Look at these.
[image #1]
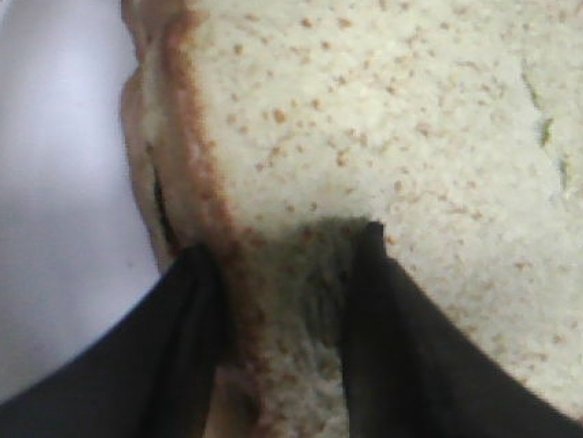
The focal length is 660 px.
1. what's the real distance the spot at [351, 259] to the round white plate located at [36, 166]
65 mm
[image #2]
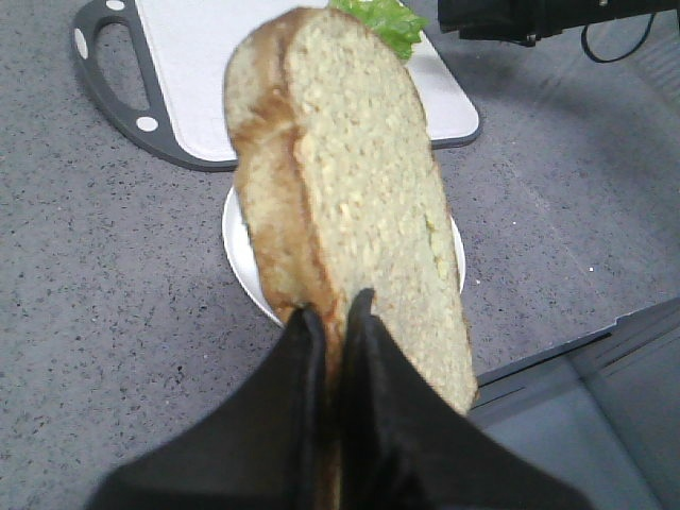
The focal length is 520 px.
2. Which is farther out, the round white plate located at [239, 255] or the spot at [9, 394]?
The round white plate located at [239, 255]
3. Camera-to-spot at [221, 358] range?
323 mm
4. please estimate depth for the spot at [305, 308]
118 mm
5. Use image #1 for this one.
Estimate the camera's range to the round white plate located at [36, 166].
134 mm
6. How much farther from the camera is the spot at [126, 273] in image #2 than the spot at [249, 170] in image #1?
218 mm
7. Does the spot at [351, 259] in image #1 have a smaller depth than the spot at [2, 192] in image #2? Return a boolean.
True
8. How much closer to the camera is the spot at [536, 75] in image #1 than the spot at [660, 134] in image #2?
478 mm
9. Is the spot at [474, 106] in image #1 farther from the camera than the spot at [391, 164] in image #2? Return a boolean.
False
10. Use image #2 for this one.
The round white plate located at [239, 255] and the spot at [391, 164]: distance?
220 mm
